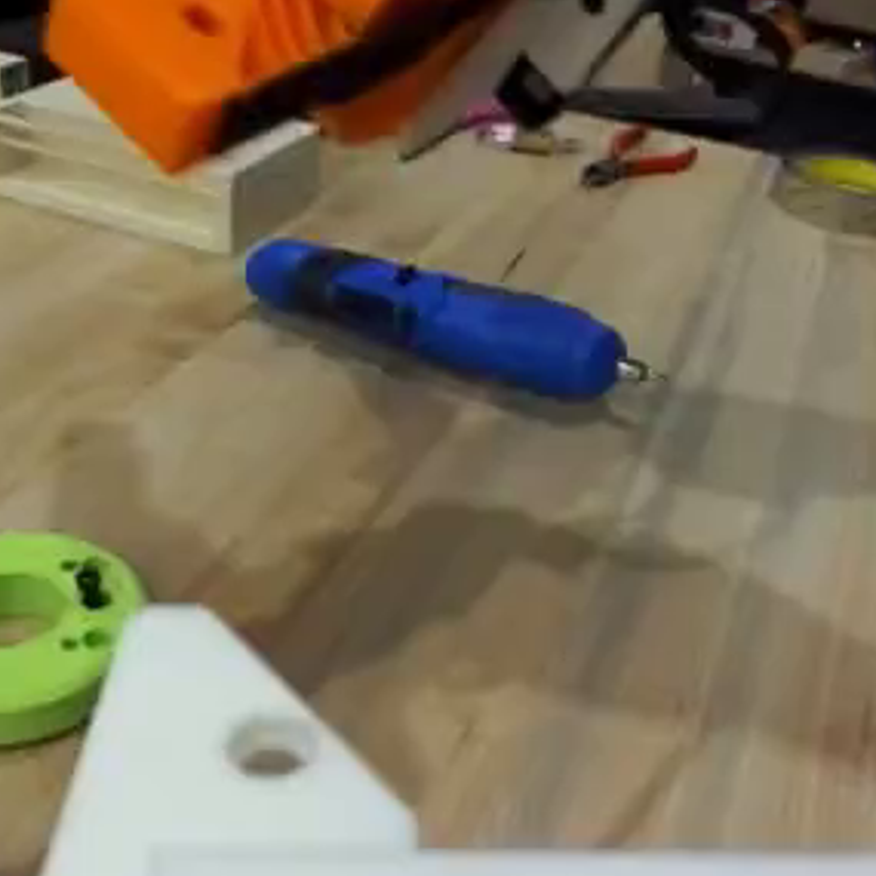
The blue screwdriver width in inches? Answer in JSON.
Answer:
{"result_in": 1.7}
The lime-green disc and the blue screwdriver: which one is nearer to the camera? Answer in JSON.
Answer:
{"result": "lime-green disc"}
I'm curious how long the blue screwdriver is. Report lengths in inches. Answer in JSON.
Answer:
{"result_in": 8.6}
